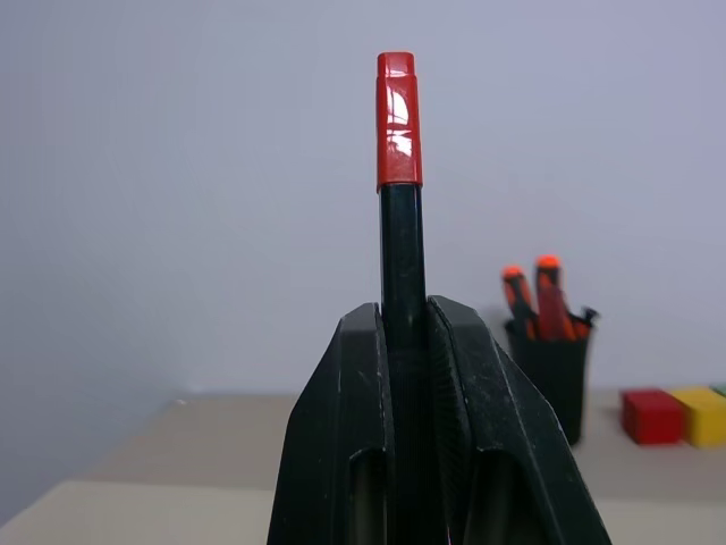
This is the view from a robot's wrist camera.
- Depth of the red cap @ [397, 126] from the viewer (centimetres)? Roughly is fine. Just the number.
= 11
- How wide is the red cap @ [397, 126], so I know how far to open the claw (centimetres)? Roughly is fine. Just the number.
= 1
